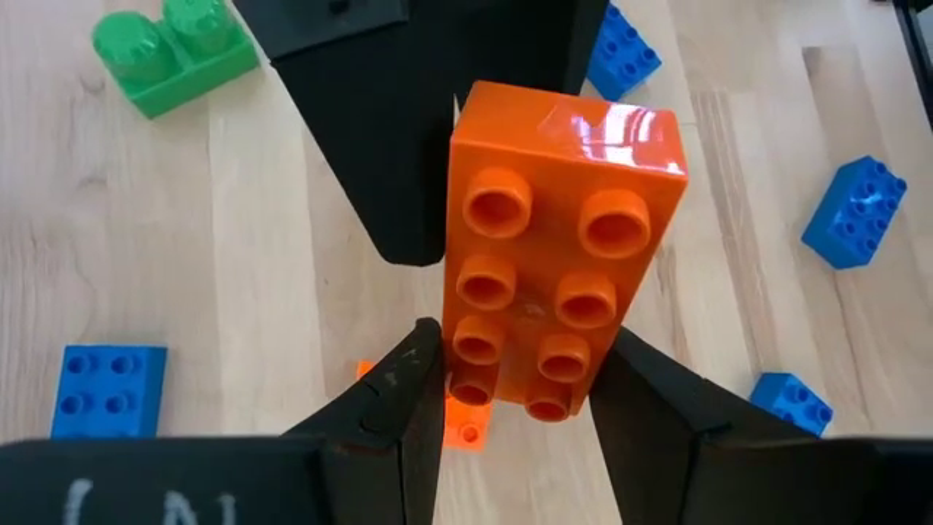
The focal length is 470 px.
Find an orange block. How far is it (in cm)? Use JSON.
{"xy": [569, 174], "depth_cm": 6.0}
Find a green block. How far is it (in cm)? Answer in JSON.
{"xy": [169, 57], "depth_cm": 21.7}
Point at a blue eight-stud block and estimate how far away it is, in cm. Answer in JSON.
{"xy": [623, 59], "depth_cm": 26.7}
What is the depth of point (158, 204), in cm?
22.7
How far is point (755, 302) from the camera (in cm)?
27.6
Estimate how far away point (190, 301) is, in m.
0.222
